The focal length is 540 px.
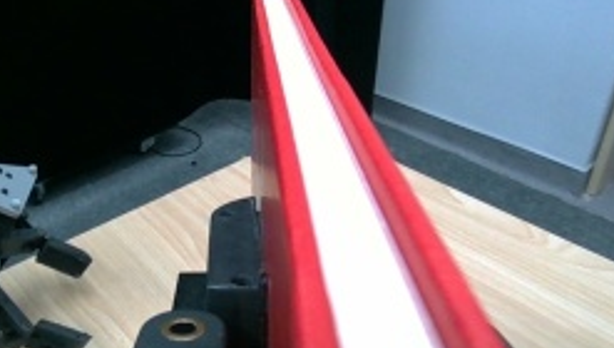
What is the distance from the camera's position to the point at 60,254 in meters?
0.41

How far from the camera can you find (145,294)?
0.43 m

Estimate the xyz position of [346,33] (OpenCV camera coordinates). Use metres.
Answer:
(0.106, -0.396, 1.584)

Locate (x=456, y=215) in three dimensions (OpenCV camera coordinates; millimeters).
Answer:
(136, 39, 521)

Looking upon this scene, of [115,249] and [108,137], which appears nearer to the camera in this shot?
[115,249]

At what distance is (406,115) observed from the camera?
1.92 metres

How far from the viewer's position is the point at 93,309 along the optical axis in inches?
16.31

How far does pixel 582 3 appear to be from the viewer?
1.40m

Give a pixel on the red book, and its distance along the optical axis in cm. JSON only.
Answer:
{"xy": [336, 257], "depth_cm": 6.6}

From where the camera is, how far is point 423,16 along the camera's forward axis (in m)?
1.73

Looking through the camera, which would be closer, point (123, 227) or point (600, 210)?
point (123, 227)

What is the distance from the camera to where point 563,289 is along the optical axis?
1.438ft

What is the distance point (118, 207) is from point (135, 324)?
1.22 meters

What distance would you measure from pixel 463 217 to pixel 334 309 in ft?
1.58

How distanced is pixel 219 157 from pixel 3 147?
678 mm

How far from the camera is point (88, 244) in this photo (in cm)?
48.2

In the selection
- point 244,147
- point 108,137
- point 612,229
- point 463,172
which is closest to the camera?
point 612,229
